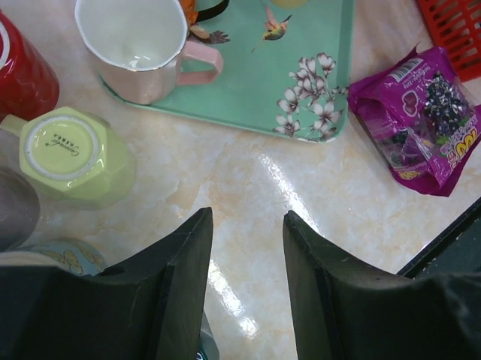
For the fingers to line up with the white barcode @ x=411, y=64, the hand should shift 20.6 cm right.
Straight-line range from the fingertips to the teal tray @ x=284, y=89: 27.6 cm.
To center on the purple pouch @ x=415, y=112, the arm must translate right.
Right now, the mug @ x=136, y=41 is 24.4 cm from the gripper tips.
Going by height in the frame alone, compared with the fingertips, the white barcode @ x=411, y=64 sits higher.
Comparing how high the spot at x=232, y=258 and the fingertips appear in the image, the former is lower.
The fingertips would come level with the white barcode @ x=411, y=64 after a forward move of 26.8 cm.
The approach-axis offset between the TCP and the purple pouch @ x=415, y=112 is 21.5 cm.
